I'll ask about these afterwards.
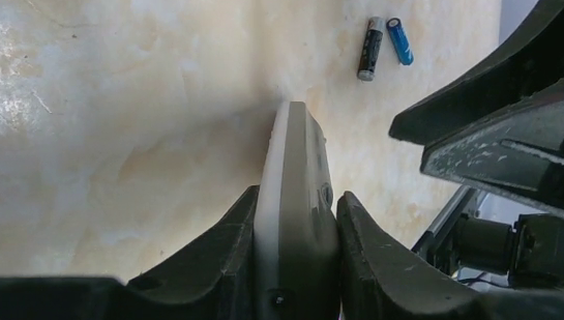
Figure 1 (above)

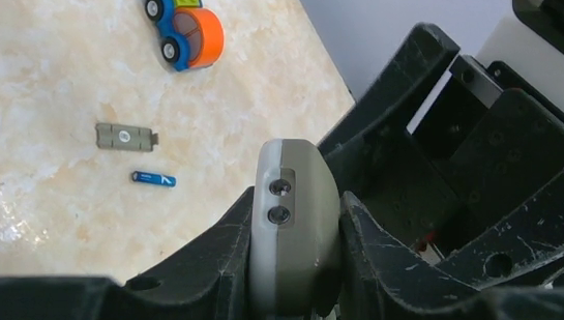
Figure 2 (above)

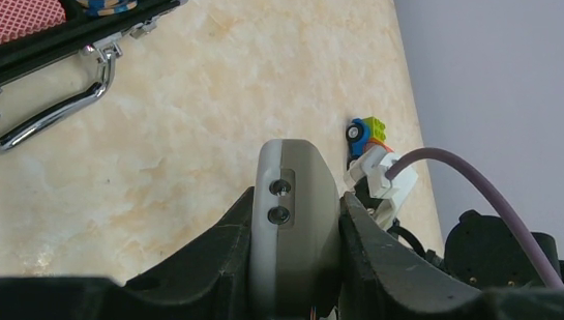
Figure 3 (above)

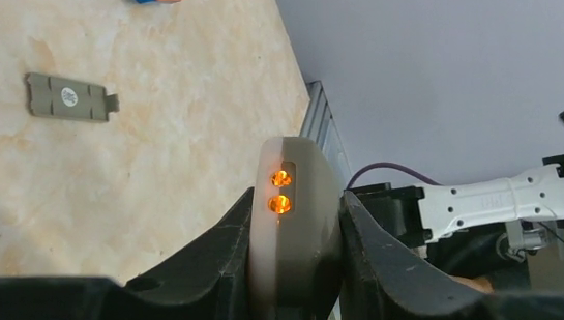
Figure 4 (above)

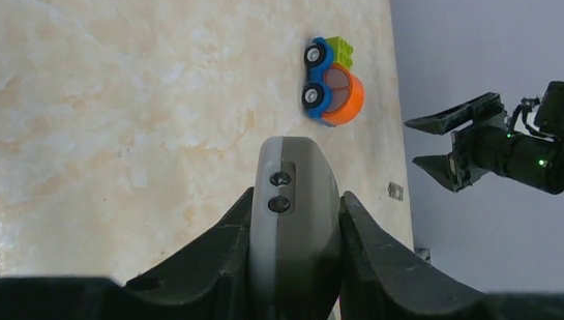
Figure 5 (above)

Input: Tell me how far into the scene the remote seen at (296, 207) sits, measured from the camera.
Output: 0.102 metres
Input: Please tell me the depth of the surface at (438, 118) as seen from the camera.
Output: 0.571 metres
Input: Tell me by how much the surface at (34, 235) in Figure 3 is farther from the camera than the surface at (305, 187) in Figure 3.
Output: 0.171 metres
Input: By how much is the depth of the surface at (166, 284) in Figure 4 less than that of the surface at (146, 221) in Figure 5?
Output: 0.244 metres
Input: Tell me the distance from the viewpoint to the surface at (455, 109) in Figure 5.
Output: 0.579 metres
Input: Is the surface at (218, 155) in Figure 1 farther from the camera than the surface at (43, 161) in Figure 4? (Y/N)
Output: N
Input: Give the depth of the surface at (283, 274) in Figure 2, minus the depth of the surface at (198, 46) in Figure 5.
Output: -0.272 metres
